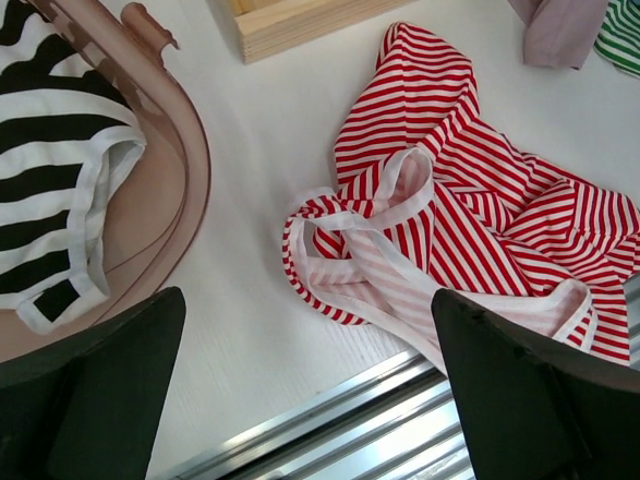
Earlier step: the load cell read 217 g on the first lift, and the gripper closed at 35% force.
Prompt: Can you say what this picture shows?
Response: It shows striped clothing or fabric on a white surface and in a pinkish-beige container, with two dark gripper fingers at the bottom.

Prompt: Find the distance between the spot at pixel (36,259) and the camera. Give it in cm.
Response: 32.0

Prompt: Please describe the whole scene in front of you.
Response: A crumpled red and white striped cloth item lies on a white surface, partly over a ridged metal edge. On the left, a black and white striped item sits in a pinkish-beige plastic container, and at the top are part of a light wooden object and some mauve and green-striped fabric. My two dark gripper fingers reach in from the bottom.

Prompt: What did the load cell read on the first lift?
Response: It read 217 g.

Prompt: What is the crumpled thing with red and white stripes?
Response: It's a piece of striped fabric with white trim, probably a garment.

